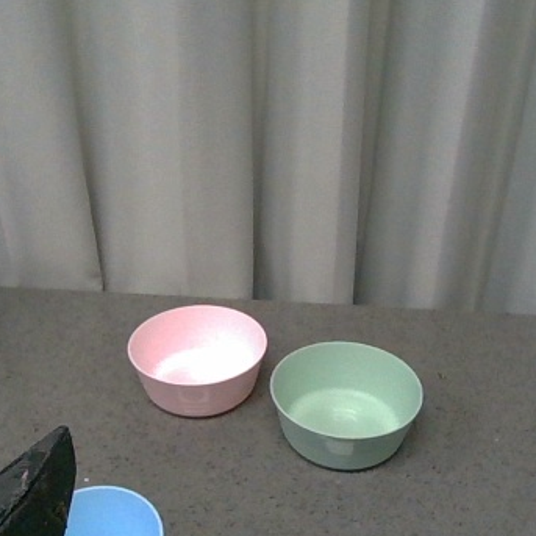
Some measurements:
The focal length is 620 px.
From the viewpoint of the camera, is the round pink plastic bowl at 194,355 to the right or left of the round pale green plastic bowl at 347,399? left
Check this for me: is the round pale green plastic bowl at 347,399 wider than 6 cm? yep
